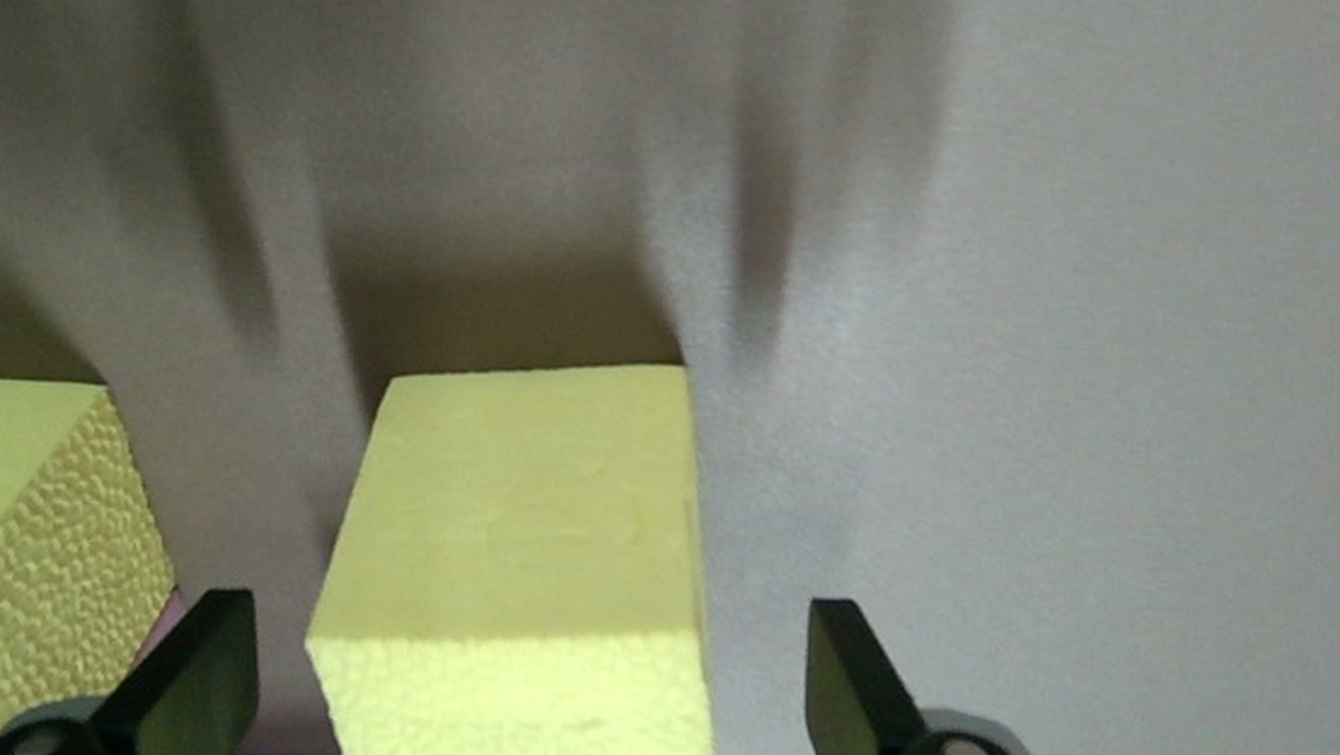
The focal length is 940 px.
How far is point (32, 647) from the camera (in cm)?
16.8
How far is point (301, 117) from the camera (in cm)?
15.5
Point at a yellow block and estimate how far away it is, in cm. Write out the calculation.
Location: (506, 637)
Edge pixels: (309, 627), (703, 609)
Size in the image = sqrt((703 - 309)**2 + (627 - 609)**2) = 394 px
True size ~ 5.5 cm
Distance from the camera = focal length * true size / size in the image = 940 * 5.5 / 394 = 13.1 cm
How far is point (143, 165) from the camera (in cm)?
16.1
